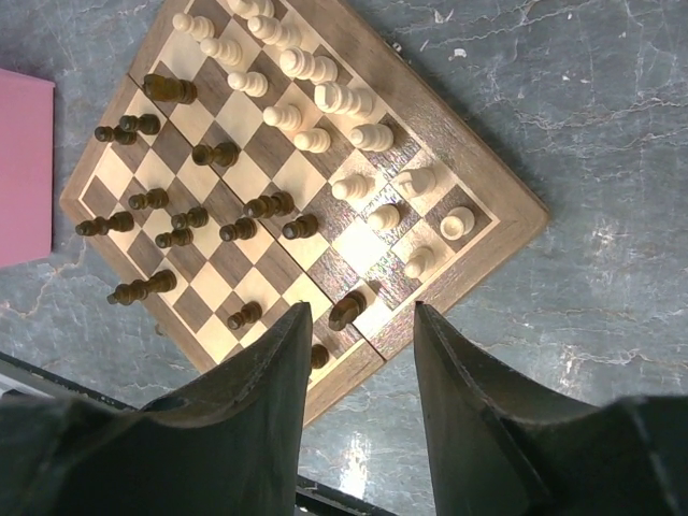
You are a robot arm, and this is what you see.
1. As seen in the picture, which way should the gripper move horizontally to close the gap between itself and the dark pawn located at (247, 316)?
left
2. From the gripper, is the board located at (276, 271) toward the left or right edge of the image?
left
